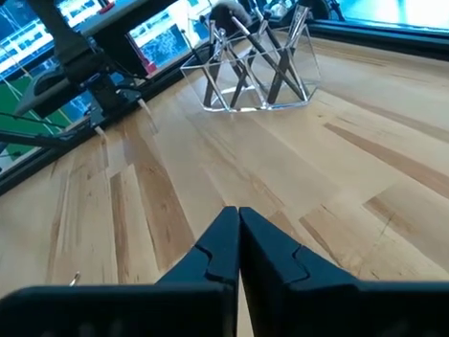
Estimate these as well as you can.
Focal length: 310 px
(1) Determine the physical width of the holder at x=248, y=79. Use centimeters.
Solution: 9.7 centimeters.
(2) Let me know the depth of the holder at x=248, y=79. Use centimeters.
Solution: 42.0 centimeters.
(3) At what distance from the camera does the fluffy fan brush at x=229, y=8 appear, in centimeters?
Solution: 41.6 centimeters.
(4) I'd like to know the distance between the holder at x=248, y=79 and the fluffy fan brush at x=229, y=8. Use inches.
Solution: 3.9 inches.
